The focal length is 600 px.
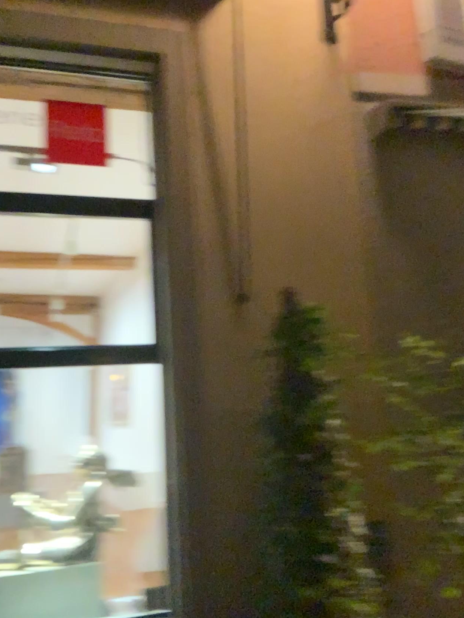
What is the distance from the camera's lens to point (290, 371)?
10.2 ft

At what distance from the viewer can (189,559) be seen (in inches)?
119

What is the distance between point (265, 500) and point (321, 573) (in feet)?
1.47

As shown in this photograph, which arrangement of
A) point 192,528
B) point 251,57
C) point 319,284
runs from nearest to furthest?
point 192,528 < point 319,284 < point 251,57

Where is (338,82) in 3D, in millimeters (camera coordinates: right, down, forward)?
(670, -1426, 3765)

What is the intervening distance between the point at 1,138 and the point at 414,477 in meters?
3.05

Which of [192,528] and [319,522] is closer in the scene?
[319,522]

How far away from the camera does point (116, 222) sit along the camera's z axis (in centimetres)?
330

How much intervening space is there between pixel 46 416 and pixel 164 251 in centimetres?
107

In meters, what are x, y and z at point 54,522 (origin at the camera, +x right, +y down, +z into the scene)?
(-0.90, 1.09, 3.10)

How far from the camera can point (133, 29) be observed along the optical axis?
342cm

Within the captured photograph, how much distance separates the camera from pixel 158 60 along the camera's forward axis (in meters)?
3.51

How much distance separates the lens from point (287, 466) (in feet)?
9.43

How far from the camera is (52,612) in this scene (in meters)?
3.13

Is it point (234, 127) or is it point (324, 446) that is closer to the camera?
point (324, 446)

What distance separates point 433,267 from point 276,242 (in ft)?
3.35

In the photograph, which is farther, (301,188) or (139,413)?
(301,188)

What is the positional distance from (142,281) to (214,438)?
920 mm

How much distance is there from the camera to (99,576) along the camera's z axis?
318 centimetres

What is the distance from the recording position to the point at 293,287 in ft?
11.2

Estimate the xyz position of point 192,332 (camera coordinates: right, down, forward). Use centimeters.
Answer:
(-21, 13, 329)

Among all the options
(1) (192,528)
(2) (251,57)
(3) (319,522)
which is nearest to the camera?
(3) (319,522)

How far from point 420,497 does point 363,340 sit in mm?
904
